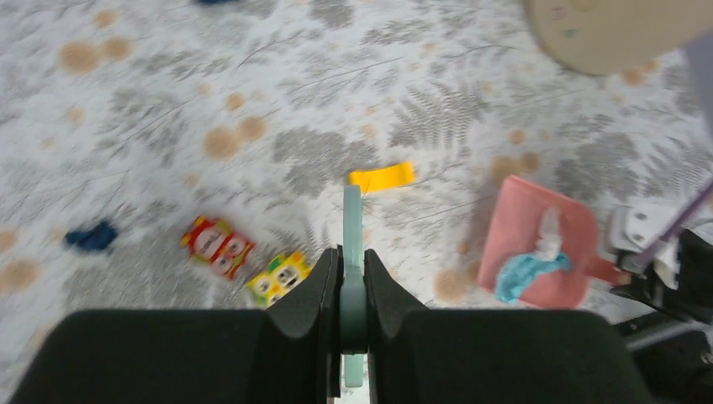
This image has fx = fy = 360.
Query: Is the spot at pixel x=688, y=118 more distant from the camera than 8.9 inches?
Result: yes
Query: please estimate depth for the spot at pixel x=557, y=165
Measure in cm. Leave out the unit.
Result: 50.7
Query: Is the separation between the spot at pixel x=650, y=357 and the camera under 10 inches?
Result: no
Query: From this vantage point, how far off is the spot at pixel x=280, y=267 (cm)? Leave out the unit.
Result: 39.9
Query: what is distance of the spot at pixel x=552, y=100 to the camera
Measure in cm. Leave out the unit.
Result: 51.9
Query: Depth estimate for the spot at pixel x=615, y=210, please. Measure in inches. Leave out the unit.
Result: 12.9
